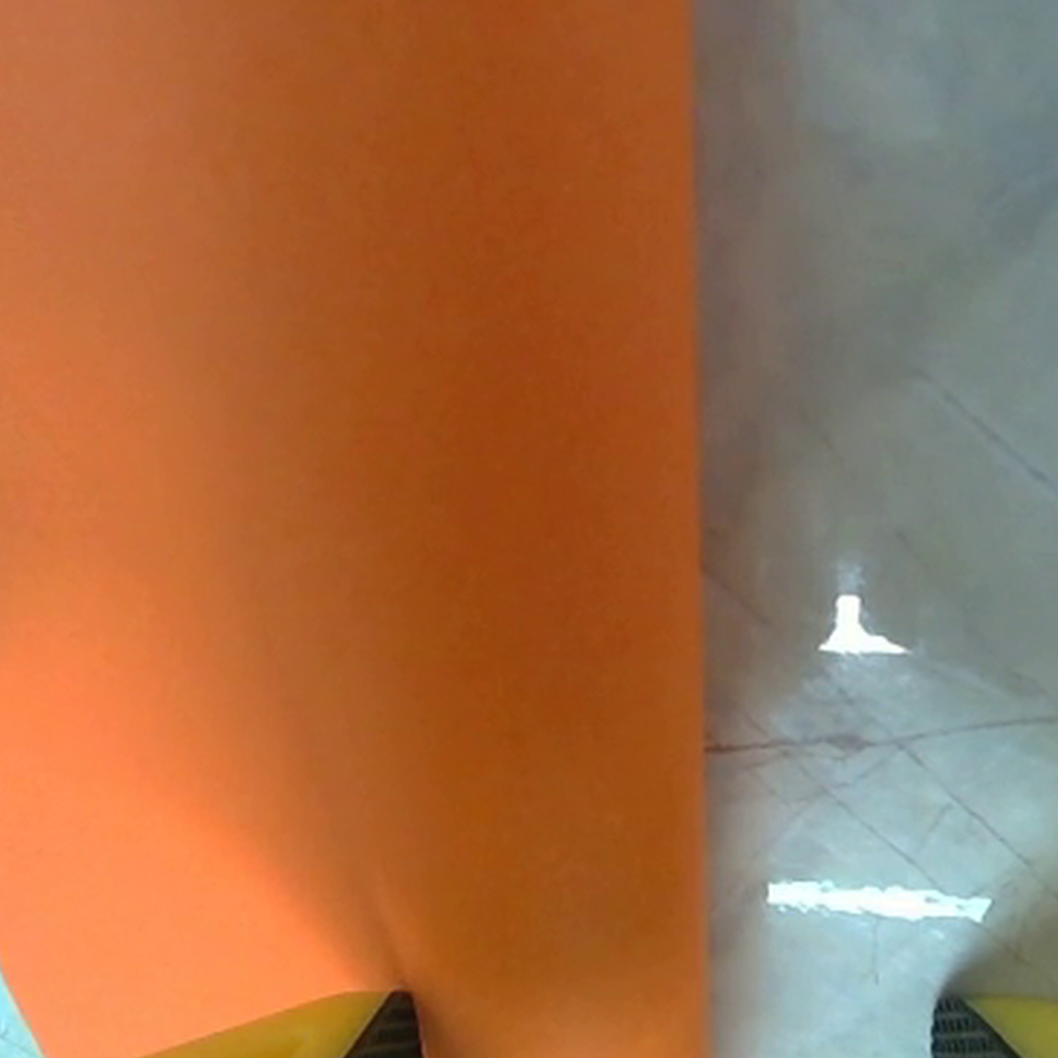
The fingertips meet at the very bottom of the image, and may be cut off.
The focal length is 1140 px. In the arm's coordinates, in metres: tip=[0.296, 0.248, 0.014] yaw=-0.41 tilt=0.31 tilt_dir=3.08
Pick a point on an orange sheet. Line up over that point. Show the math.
Orange sheet: pixel (226, 276)
Spot straight below the gripper: (697, 1008)
Gap right in the picture: about -0.029 m
Gap up in the picture: about 0.060 m
Picture right, in the arm's axes = (cos(yaw), sin(yaw)) = (cos(-0.41), sin(-0.41)) = (0.917, -0.399)
Picture up, in the arm's axes = (-sin(yaw), cos(yaw)) = (0.399, 0.917)
Move = gap right * picture right + gap up * picture up = -0.029 * (0.917, -0.399) + 0.060 * (0.399, 0.917) = (-0.003, 0.067) m
New position = tip + move = (0.296, 0.248) + (-0.003, 0.067) = (0.293, 0.315) m
Length of the move = sqrt((-0.003)^2 + 0.067^2) = 0.067 m
Lined up already (within 0.02 m)? 0.067 >= 0.02, so no
